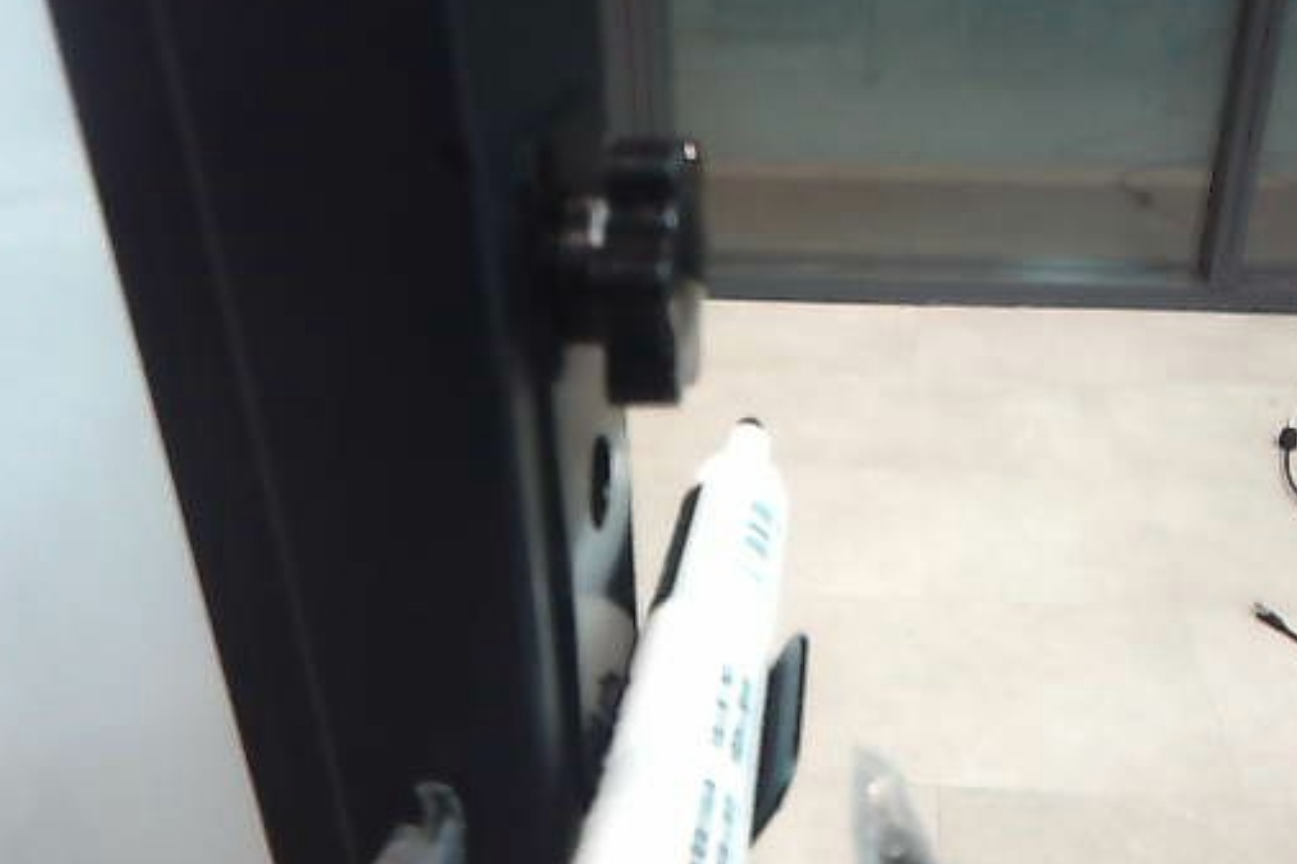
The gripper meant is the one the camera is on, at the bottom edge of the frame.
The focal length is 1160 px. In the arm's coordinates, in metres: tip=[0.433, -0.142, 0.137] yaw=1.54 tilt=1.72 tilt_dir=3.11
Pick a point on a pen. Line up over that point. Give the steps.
Pen: at (690, 760)
Going straight down, the gripper lands at: (662, 836)
Offset right in the image ≈ 0.002 m
Offset up in the image ≈ 0.009 m
Image right, in the arm's axes = (cos(yaw), sin(yaw)) = (cos(1.54), sin(1.54)) = (0.031, 1.000)
Image up, in the arm's axes = (-sin(yaw), cos(yaw)) = (-1.000, 0.031)
Move = offset right × image right + offset up × image up = 0.002 × (0.031, 1.000) + 0.009 × (-1.000, 0.031) = (-0.009, 0.002) m
Target = tip + move = (0.433, -0.142) + (-0.009, 0.002) = (0.424, -0.140) m
Length of the move = √((-0.009)² + 0.002²) = 0.009 m
Already lined up (within 0.02 m)? 0.009 < 0.02, so yes
